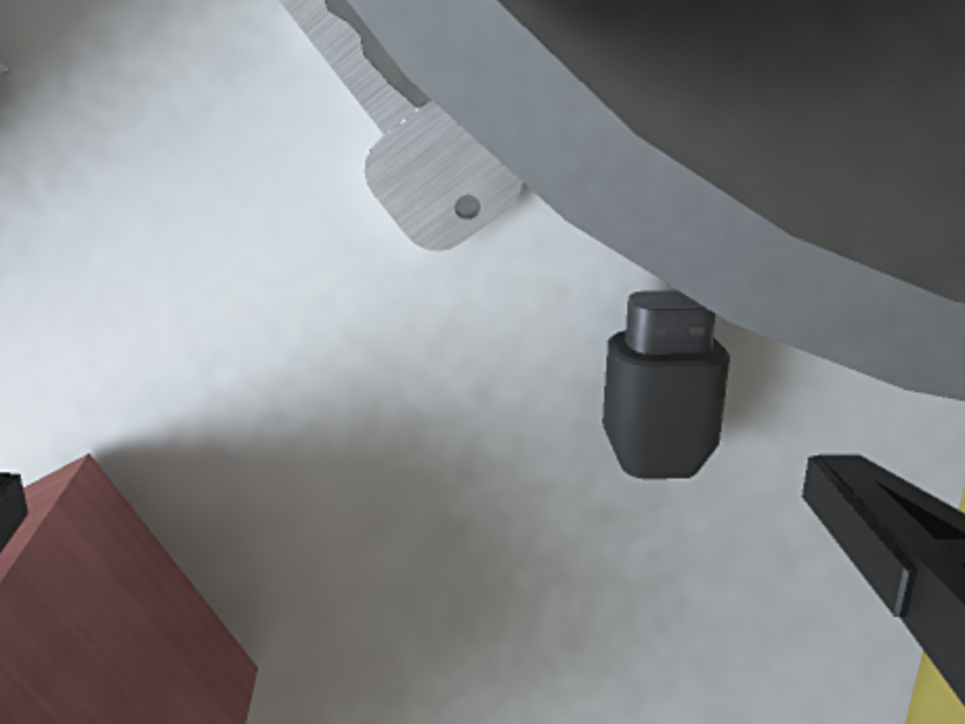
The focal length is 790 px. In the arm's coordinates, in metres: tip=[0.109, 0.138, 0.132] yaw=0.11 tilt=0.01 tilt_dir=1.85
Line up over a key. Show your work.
Key: pixel (412, 137)
Spot straight below the gripper: (411, 307)
Error right in the image ≈ 0.000 m
Error up in the image ≈ 0.028 m
Image right, in the arm's axes = (cos(yaw), sin(yaw)) = (cos(0.11), sin(0.11)) = (0.994, 0.110)
Image up, in the arm's axes = (-sin(yaw), cos(yaw)) = (-0.110, 0.994)
Move = error right × image right + error up × image up = 0.000 × (0.994, 0.110) + 0.028 × (-0.110, 0.994) = (-0.003, 0.028) m
New position = tip + move = (0.109, 0.138) + (-0.003, 0.028) = (0.106, 0.166) m
Distance to move = √((-0.003)² + 0.028²) = 0.028 m
Lined up before moving (within 0.02 m)? 0.028 ≥ 0.02, so no
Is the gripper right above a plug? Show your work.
Plug: pixel (666, 387)
Spot straight below the gripper: (411, 307)
Error right in the image ≈ 0.038 m
Error up in the image ≈ -0.009 m
Image right, in the arm's axes = (cos(yaw), sin(yaw)) = (cos(0.11), sin(0.11)) = (0.994, 0.110)
Image up, in the arm's axes = (-sin(yaw), cos(yaw)) = (-0.110, 0.994)
Move = error right × image right + error up × image up = 0.038 × (0.994, 0.110) + (-0.009) × (-0.110, 0.994) = (0.039, -0.005) m
New position = tip + move = (0.109, 0.138) + (0.039, -0.005) = (0.148, 0.133) m
Distance to move = √(0.039² + (-0.005)²) = 0.039 m
Lined up (within 0.02 m)? 0.039 ≥ 0.02, so no
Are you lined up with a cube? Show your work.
Cube: pixel (76, 645)
Spot straight below the gripper: (411, 307)
Error right in the image ≈ -0.050 m
Error up in the image ≈ -0.039 m
Image right, in the arm's axes = (cos(yaw), sin(yaw)) = (cos(0.11), sin(0.11)) = (0.994, 0.110)
Image up, in the arm's axes = (-sin(yaw), cos(yaw)) = (-0.110, 0.994)
Move = error right × image right + error up × image up = -0.050 × (0.994, 0.110) + (-0.039) × (-0.110, 0.994) = (-0.045, -0.044) m
New position = tip + move = (0.109, 0.138) + (-0.045, -0.044) = (0.064, 0.094) m
Distance to move = √((-0.045)² + (-0.044)²) = 0.063 m
Lined up (within 0.02 m)? 0.063 ≥ 0.02, so no
